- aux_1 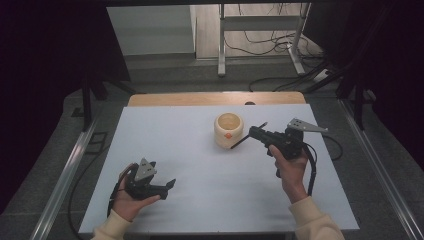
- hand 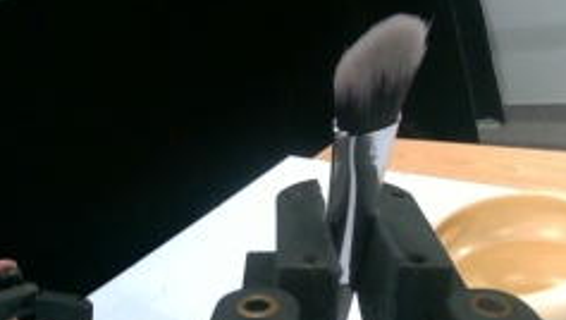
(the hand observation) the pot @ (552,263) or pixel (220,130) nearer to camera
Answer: The pot @ (552,263).
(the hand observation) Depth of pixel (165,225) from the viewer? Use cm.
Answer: 125.8 cm.
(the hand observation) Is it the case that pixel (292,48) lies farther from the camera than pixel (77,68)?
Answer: Yes.
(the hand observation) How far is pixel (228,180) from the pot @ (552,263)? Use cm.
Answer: 111.9 cm.
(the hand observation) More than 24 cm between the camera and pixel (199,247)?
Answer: Yes.
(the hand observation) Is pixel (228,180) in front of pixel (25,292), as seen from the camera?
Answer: No.
